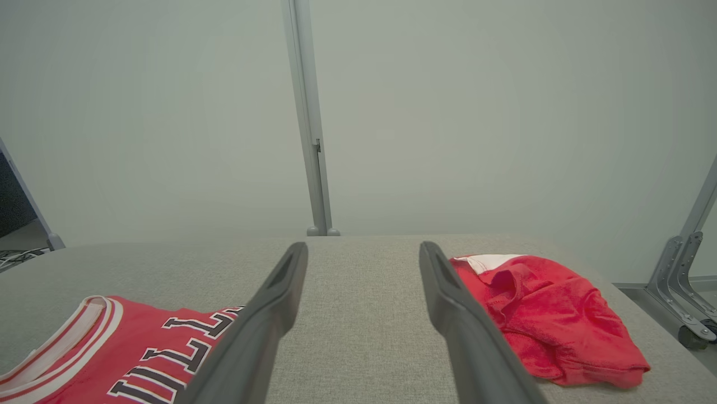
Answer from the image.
Q: Is the jersey at pixel (112,348) at a shallower depth than the spot at pixel (634,62)? Return a boolean.
A: True
Q: Which object lies further away from the lens, the spot at pixel (391,60) or the garment at pixel (549,314)?
A: The spot at pixel (391,60)
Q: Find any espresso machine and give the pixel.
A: No espresso machine visible
Q: Estimate the camera's range to the spot at pixel (321,97).
A: 68.0 centimetres
